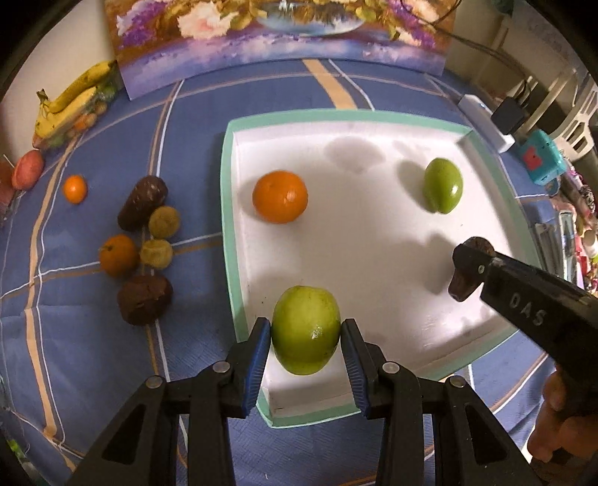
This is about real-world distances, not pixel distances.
the spot at (191, 216) distance from the spot at (453, 236): 23 centimetres
the spot at (478, 352) distance from the spot at (429, 367): 4 centimetres
the spot at (283, 434) distance from the spot at (356, 128): 27 centimetres
camera-to-spot at (356, 128) distance: 19 centimetres
range to the spot at (191, 216): 17 centimetres
measured depth of the spot at (453, 236): 18 centimetres
camera range to the spot at (255, 67): 24 centimetres
